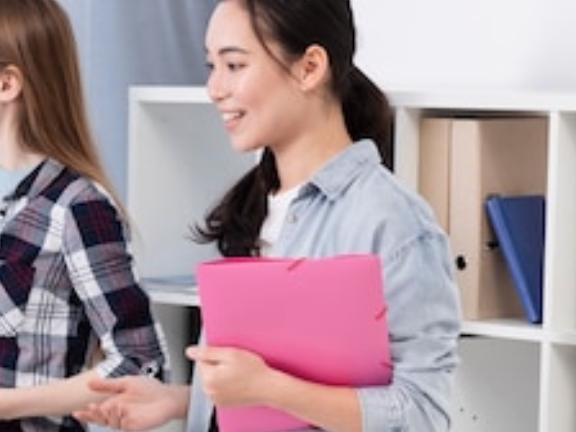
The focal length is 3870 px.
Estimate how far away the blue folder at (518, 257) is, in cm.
538.6
